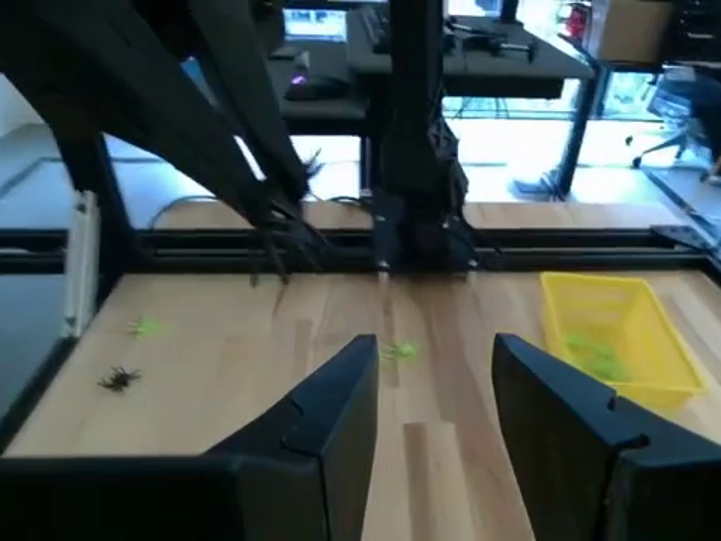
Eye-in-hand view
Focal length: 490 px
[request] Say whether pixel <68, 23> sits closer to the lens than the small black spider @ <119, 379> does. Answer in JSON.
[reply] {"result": true}
